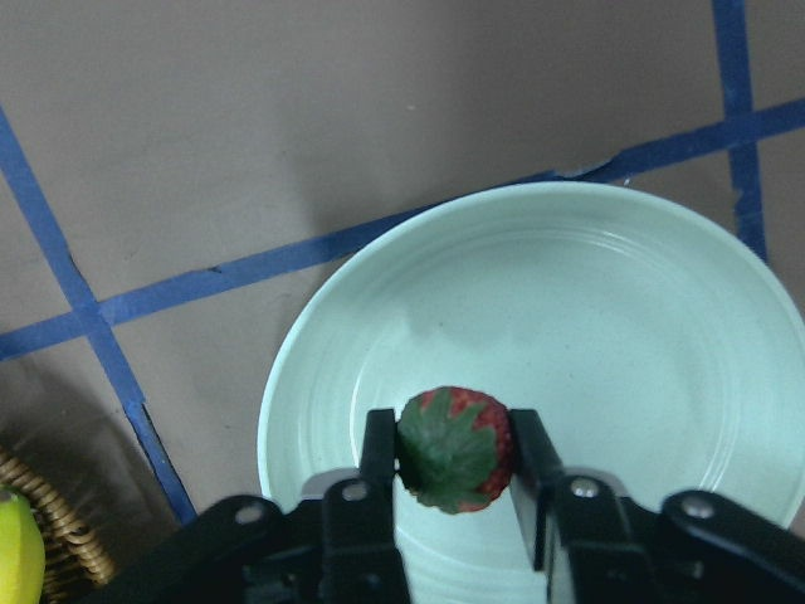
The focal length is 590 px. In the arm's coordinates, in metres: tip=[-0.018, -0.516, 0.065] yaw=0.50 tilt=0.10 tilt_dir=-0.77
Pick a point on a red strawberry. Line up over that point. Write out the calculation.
Red strawberry: at (454, 452)
Spot straight below the gripper: (454, 442)
Error right in the picture ≈ -0.002 m
Error up in the picture ≈ 0.009 m
Picture right, in the arm's axes = (cos(yaw), sin(yaw)) = (cos(0.50), sin(0.50)) = (0.878, 0.479)
Picture up, in the arm's axes = (-sin(yaw), cos(yaw)) = (-0.479, 0.878)
Move = error right · picture right + error up · picture up = -0.002 · (0.878, 0.479) + 0.009 · (-0.479, 0.878) = (-0.006, 0.007) m
Goal = tip + move = (-0.018, -0.516) + (-0.006, 0.007) = (-0.024, -0.509) m
Distance to move = √((-0.006)² + 0.007²) = 0.009 m
Lined up before moving (within 0.02 m)? 0.009 < 0.02, so yes
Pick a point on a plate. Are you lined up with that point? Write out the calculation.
Plate: at (599, 307)
Spot straight below the gripper: (454, 442)
Error right in the picture ≈ 0.056 m
Error up in the picture ≈ 0.019 m
Picture right, in the arm's axes = (cos(yaw), sin(yaw)) = (cos(0.50), sin(0.50)) = (0.878, 0.479)
Picture up, in the arm's axes = (-sin(yaw), cos(yaw)) = (-0.479, 0.878)
Move = error right · picture right + error up · picture up = 0.056 · (0.878, 0.479) + 0.019 · (-0.479, 0.878) = (0.040, 0.044) m
Goal = tip + move = (-0.018, -0.516) + (0.040, 0.044) = (0.022, -0.472) m
Distance to move = √(0.040² + 0.044²) = 0.059 m
Lined up (within 0.02 m)? 0.059 ≥ 0.02, so no
